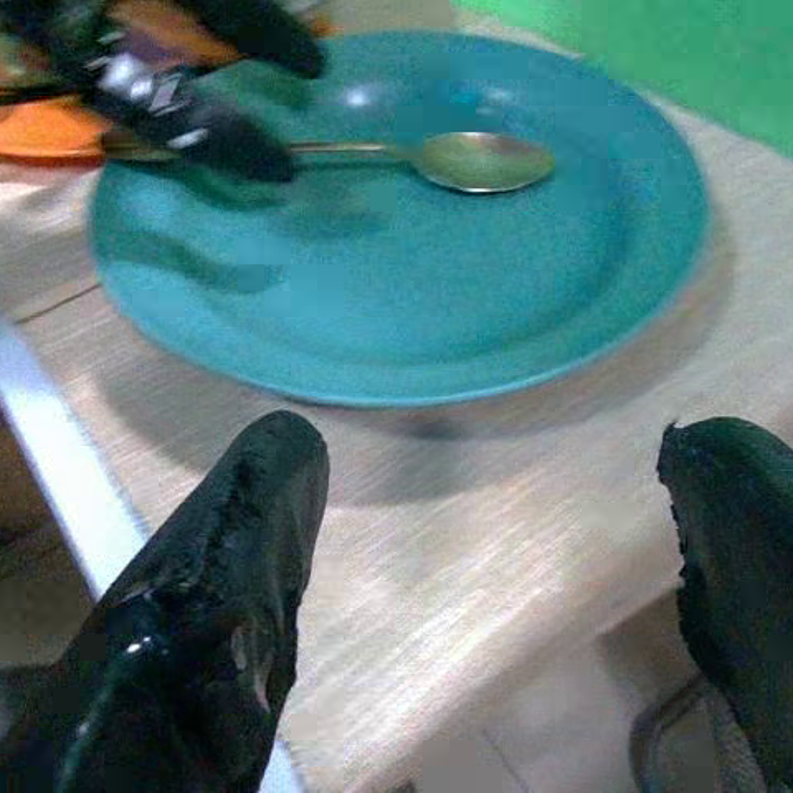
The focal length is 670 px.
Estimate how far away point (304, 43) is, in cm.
28.2
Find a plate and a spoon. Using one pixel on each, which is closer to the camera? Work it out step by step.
Plate: pixel (359, 284), depth ≈ 25.3 cm
Spoon: pixel (458, 161), depth ≈ 28.3 cm
Comparison: 25.3 < 28.3
Closer: plate
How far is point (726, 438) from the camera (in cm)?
8.7
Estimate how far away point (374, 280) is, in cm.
25.5
